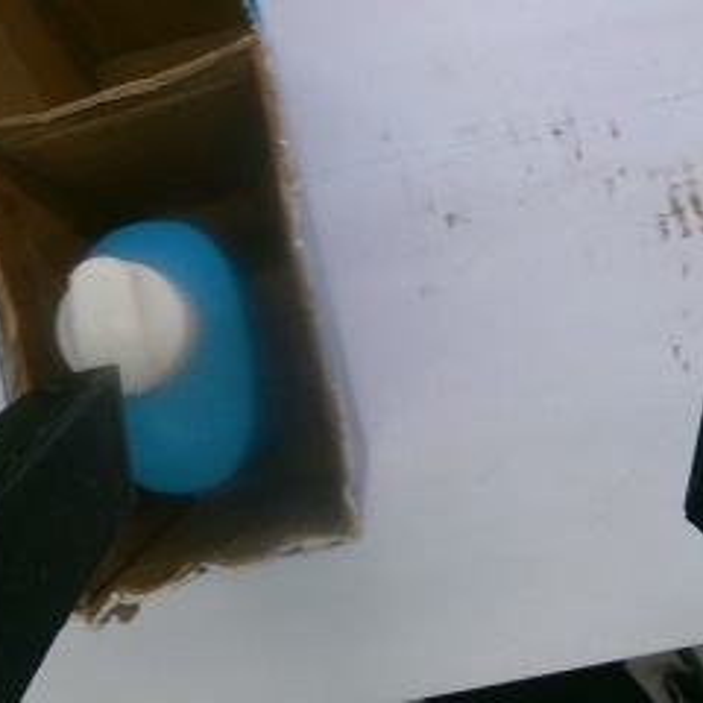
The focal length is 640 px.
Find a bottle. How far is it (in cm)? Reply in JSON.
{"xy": [188, 364], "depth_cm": 17.0}
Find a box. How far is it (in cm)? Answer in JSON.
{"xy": [309, 294], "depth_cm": 19.1}
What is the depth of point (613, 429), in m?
0.35
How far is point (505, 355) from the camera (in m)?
0.35
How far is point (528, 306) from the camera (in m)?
0.35
